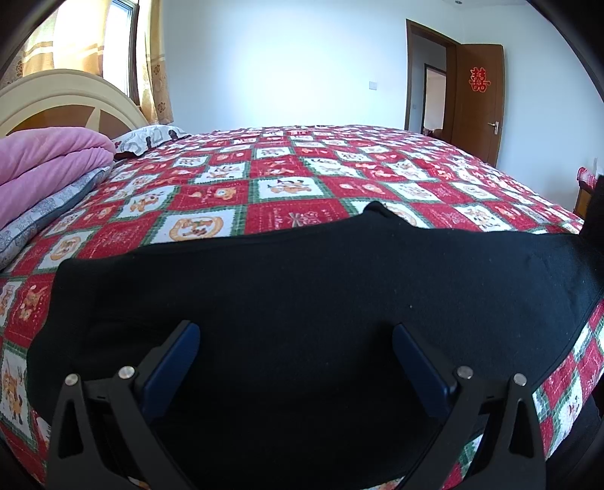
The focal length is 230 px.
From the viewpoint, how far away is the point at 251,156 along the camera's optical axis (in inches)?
18.10

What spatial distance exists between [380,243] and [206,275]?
0.111 metres

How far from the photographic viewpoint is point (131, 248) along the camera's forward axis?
0.171 metres

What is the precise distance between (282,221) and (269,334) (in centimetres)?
12.3

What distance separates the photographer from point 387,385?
0.294ft

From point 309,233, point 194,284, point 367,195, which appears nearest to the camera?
point 194,284

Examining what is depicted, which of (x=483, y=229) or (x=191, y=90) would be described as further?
(x=191, y=90)

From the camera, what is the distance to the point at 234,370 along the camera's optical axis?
3.65 inches

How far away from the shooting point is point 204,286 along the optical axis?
0.119 meters

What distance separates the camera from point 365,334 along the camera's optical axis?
0.347 feet

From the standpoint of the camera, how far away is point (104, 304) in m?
0.103

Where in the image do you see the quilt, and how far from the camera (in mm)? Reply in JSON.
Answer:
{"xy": [302, 217], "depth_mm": 212}

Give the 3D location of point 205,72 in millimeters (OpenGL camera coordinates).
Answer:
(-842, 1750, -1532)

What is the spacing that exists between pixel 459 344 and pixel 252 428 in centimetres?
11.6

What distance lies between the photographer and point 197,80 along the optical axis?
1.562 meters

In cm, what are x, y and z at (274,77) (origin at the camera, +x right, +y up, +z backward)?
(-19.5, 171.4, -169.6)

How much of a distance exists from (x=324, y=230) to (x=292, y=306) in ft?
0.202

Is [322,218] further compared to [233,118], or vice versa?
[233,118]

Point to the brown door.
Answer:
(479,98)
